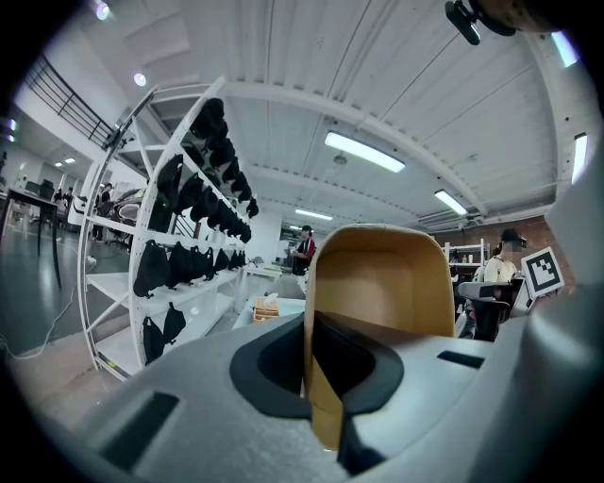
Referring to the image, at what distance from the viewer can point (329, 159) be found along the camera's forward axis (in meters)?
2.420

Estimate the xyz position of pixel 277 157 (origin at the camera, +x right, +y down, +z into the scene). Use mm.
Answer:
(-571, -1679, 2543)

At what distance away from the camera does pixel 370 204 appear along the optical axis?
138.43 inches

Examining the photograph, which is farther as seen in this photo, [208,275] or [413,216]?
[413,216]

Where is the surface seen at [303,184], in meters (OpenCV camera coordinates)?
(-0.081, -1.333, 3.157)

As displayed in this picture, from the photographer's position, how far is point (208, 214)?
832mm

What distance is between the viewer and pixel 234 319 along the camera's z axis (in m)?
1.761

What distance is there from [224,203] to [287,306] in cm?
98.5

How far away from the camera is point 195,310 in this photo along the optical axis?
1.355 meters

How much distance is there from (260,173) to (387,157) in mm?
2574

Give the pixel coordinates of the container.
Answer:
[382,283]

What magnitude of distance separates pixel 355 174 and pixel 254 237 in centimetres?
413.9

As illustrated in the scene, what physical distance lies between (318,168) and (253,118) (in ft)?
5.037

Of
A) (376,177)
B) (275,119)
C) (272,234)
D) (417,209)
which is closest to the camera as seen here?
(275,119)

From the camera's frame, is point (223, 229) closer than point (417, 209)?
Yes

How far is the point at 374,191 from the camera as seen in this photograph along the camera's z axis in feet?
10.402

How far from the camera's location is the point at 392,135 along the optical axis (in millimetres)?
1379

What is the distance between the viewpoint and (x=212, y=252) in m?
1.055
